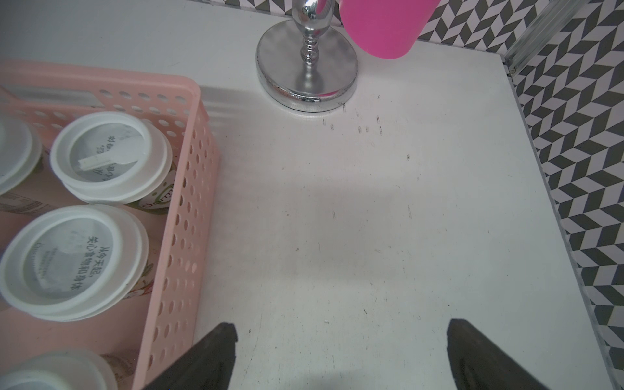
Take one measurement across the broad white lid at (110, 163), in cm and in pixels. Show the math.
Physical size ≈ 6.9 cm
Edges: (108, 204), (114, 112)
Size in the image = √((114 - 108)² + (204 - 112)²) = 92 px
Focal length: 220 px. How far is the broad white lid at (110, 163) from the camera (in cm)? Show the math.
Distance from the camera = focal length × physical size / size in the image = 220 × 6.9 / 92 = 16.5 cm
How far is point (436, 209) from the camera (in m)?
0.293
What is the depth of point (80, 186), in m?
0.155
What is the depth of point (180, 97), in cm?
19.6
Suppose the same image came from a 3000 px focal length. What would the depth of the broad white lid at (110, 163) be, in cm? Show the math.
Distance from the camera = focal length × physical size / size in the image = 3000 × 6.9 / 92 = 225.0 cm
